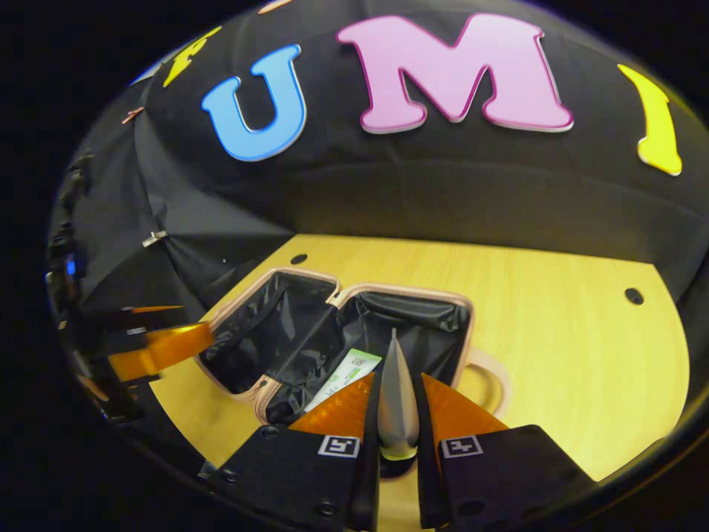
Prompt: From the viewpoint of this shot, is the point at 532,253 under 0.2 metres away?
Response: No.

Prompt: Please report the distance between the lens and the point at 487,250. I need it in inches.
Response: 19.9 inches or so.

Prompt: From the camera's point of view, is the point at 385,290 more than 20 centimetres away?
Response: Yes.

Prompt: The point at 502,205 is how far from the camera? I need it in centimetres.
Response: It's about 37.9 centimetres away.

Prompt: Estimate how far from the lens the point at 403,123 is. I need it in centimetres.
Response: About 33.2 centimetres.

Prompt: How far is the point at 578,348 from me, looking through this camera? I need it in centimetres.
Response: Maybe 22.6 centimetres.

